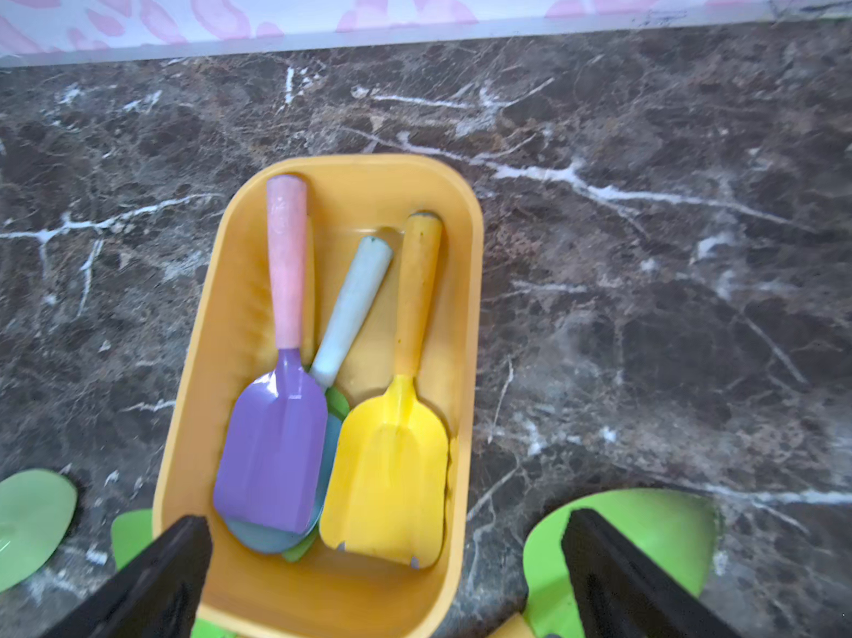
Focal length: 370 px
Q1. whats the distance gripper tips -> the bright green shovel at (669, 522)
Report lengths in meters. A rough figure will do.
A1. 0.19 m

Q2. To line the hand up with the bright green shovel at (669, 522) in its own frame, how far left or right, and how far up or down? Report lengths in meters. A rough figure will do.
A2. right 0.15 m / down 0.09 m

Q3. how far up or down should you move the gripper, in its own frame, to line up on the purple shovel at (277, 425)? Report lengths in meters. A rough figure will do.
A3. down 0.07 m

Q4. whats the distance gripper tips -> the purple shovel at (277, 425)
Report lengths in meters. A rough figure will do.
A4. 0.15 m

